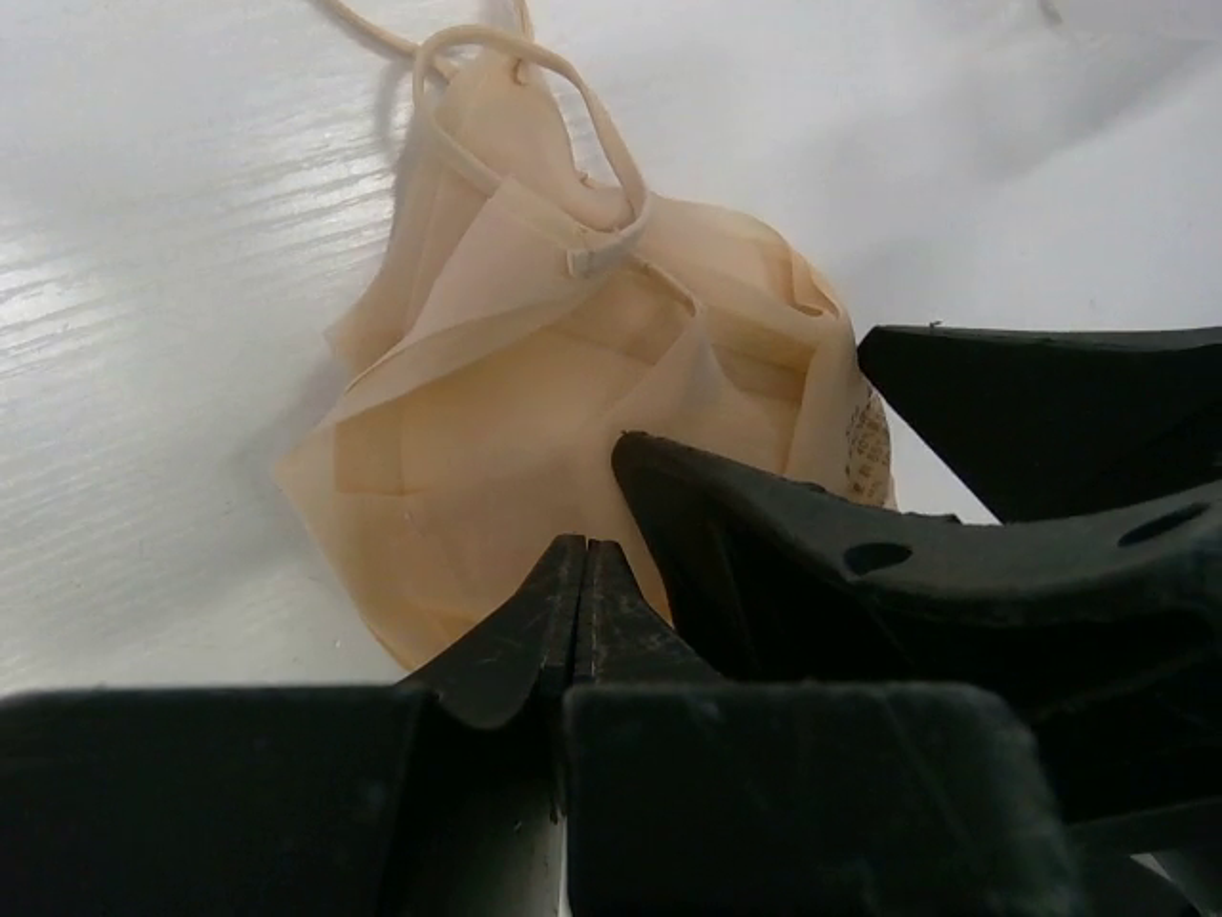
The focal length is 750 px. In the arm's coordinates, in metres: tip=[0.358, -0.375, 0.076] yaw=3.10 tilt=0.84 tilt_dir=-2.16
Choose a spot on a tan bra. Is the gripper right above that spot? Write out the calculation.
Tan bra: pixel (548, 310)
Spot straight below the gripper: (587, 550)
Offset right in the image ≈ 0.004 m
Offset up in the image ≈ 0.047 m
Image right, in the arm's axes = (cos(yaw), sin(yaw)) = (cos(3.10), sin(3.10)) = (-0.999, 0.042)
Image up, in the arm's axes = (-sin(yaw), cos(yaw)) = (-0.042, -0.999)
Move = offset right × image right + offset up × image up = 0.004 × (-0.999, 0.042) + 0.047 × (-0.042, -0.999) = (-0.006, -0.047) m
Goal = tip + move = (0.358, -0.375) + (-0.006, -0.047) = (0.352, -0.422) m
Distance to move = √((-0.006)² + (-0.047)²) = 0.047 m
Lined up (within 0.02 m)? 0.047 ≥ 0.02, so no
